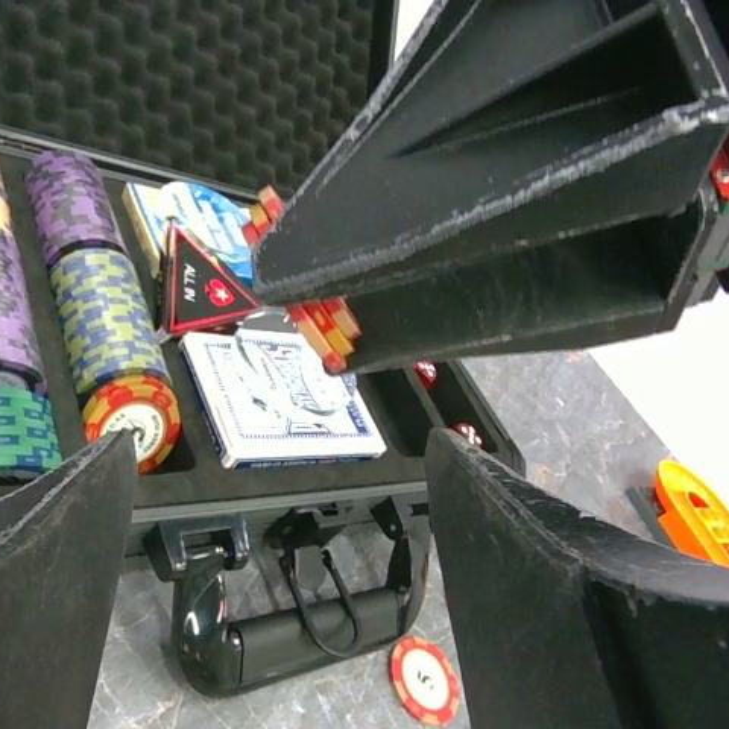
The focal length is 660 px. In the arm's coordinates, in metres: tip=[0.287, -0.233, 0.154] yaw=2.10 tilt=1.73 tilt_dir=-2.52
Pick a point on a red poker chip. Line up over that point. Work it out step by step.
Red poker chip: pixel (424, 679)
Where the gripper would land: (281, 448)
Gap right in the image ≈ 0.159 m
Gap up in the image ≈ 0.039 m (as if seen from straight overhead; perspective puts the point's pixel below the landing spot)
Image right, in the arm's axes = (cos(yaw), sin(yaw)) = (cos(2.10), sin(2.10)) = (-0.505, 0.863)
Image up, in the arm's axes = (-sin(yaw), cos(yaw)) = (-0.863, -0.505)
Move = gap right * image right + gap up * image up = 0.159 * (-0.505, 0.863) + 0.039 * (-0.863, -0.505) = (-0.114, 0.118) m
New position = tip + move = (0.287, -0.233) + (-0.114, 0.118) = (0.173, -0.115) m
Distance to move = sqrt((-0.114)^2 + 0.118^2) = 0.164 m
Lined up before moving (within 0.02 m)? 0.164 >= 0.02, so no
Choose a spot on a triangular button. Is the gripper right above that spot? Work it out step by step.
Triangular button: pixel (210, 299)
Where the gripper would land: (281, 448)
Gap right in the image ≈ 0.003 m
Gap up in the image ≈ 0.156 m
Image right, in the arm's axes = (cos(yaw), sin(yaw)) = (cos(2.10), sin(2.10)) = (-0.505, 0.863)
Image up, in the arm's axes = (-sin(yaw), cos(yaw)) = (-0.863, -0.505)
Move = gap right * image right + gap up * image up = 0.003 * (-0.505, 0.863) + 0.156 * (-0.863, -0.505) = (-0.136, -0.076) m
New position = tip + move = (0.287, -0.233) + (-0.136, -0.076) = (0.151, -0.309) m
Distance to move = sqrt((-0.136)^2 + (-0.076)^2) = 0.156 m
Lined up (within 0.02 m)? 0.156 >= 0.02, so no
